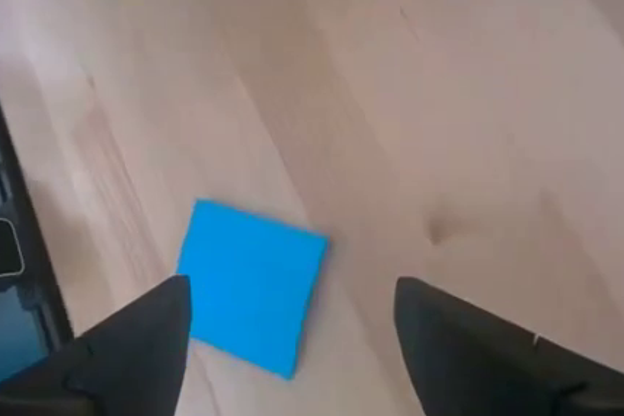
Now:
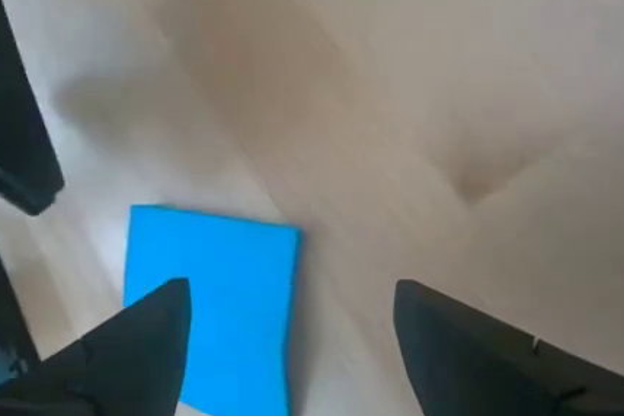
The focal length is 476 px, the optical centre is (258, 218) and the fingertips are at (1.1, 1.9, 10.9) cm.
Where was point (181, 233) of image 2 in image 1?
[236, 227]
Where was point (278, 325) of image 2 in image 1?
[301, 298]
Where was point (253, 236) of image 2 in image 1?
[290, 237]
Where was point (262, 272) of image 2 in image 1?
[296, 262]
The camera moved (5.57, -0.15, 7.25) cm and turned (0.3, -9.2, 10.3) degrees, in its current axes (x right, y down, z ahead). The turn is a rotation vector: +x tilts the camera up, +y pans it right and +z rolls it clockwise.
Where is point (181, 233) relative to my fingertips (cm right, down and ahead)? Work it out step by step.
In image 1: (236, 227)
Lens distortion: small
With the camera's turn undone = (236, 227) rotated by (-0.3, 9.2, -10.3) degrees = (314, 226)
Shift in x = 314 − 181 = 133 px
Pixels from centre = 314 − 258 = 56 px
Depth = (focal length × move right − pixels from centre × move ahead) ÷ shift = (476 × 5.57 − 56 × 7.25) ÷ 133 = (2651.32 − 406) ÷ 133 = 2245.32 ÷ 133 = 16.9 cm
Right of the camera = (x − centre x) × depth ÷ focal length = (181 − 258) × 16.9 ÷ 476 = -2.7 cm
Down from the camera = (y − centre y) × depth ÷ focal length = (233 − 218) × 16.9 ÷ 476 = 0.5 cm
From the fingertips = (right, down, depth) − fingertips = (-2.7, 0.5, 16.9) − (1.1, 1.9, 10.9) = (-3.8, -1.4, 6.0) cm
Would closing now pinch that exact spot? no
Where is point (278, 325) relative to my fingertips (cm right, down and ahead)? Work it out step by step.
In image 1: (301, 298)
Lens distortion: small
With the camera's turn undone = (301, 298) rotated by (-0.3, 9.2, -10.3) degrees = (394, 287)
Shift in x = 394 − 278 = 116 px
Pixels from centre = 394 − 258 = 136 px
Depth = (focal length × move right − pixels from centre × move ahead) ÷ shift = (476 × 5.57 − 136 × 7.25) ÷ 116 = (2651.32 − 986) ÷ 116 = 1665.32 ÷ 116 = 14.4 cm
Right of the camera = (x − centre x) × depth ÷ focal length = (278 − 258) × 14.4 ÷ 476 = 0.6 cm
Down from the camera = (y − centre y) × depth ÷ focal length = (325 − 218) × 14.4 ÷ 476 = 3.2 cm
From the fingertips = (right, down, depth) − fingertips = (0.6, 3.2, 14.4) − (1.1, 1.9, 10.9) = (-0.5, 1.3, 3.5) cm
Would closing now pinch that exact spot? no
